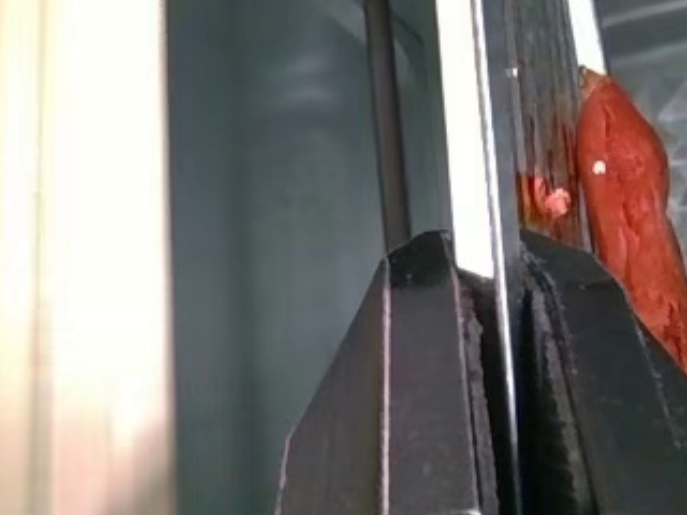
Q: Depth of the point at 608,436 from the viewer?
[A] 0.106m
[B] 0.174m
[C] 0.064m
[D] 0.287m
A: C
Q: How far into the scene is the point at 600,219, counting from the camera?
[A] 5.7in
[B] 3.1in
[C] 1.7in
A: A
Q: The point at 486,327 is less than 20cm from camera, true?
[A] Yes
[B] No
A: A
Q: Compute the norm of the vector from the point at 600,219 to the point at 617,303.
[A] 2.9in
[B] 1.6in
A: A
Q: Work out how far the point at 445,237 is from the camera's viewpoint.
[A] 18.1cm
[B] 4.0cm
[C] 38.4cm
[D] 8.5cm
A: D
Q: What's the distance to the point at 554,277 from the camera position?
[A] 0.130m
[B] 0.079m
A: B
